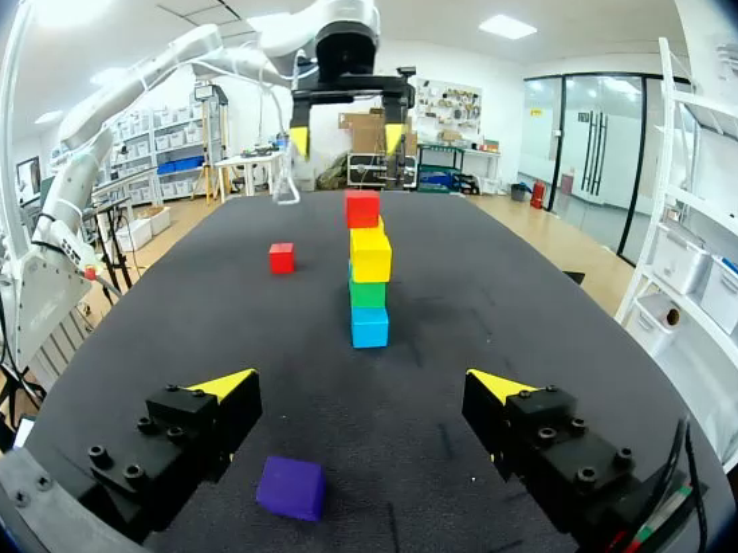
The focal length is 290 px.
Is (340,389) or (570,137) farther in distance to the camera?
(570,137)

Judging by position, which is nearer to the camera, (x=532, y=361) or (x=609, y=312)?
(x=532, y=361)

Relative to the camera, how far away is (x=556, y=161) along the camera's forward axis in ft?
11.572

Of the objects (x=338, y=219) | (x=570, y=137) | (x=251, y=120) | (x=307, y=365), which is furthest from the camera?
(x=251, y=120)

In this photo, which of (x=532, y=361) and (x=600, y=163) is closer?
(x=532, y=361)

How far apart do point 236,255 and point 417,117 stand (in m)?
4.573

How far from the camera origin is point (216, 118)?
11.243 feet

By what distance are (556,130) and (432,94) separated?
83.18 inches

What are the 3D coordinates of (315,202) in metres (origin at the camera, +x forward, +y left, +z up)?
(0.670, 0.130, 0.182)

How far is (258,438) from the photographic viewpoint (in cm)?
16.1

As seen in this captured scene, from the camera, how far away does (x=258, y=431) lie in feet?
0.545

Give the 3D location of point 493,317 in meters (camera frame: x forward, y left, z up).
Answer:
(0.291, -0.137, -0.046)

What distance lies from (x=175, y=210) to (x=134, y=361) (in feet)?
13.923

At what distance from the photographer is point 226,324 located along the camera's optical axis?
0.877 ft

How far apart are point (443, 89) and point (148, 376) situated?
5.045m

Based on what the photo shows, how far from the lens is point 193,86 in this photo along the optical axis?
9.639 feet

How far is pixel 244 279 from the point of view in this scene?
346mm

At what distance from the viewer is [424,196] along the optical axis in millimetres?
740

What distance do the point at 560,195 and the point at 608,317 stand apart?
4498mm

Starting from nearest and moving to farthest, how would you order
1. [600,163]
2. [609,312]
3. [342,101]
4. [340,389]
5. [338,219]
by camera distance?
[340,389]
[342,101]
[338,219]
[609,312]
[600,163]

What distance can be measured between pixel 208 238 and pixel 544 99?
5.194 meters

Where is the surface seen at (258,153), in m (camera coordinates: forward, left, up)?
(2.343, 1.041, 1.152)

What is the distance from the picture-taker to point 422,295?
32.6 cm
